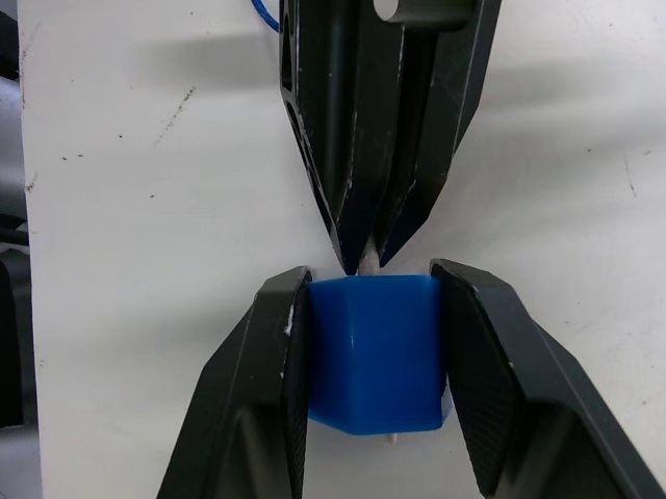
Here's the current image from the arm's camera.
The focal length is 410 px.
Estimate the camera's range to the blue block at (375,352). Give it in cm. 7.5 centimetres
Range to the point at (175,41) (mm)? 120 millimetres
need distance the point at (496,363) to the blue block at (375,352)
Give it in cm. 2.2 centimetres
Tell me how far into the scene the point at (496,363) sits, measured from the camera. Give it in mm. 62 millimetres
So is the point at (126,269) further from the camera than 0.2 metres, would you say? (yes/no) no
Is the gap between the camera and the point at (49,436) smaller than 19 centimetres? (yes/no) yes
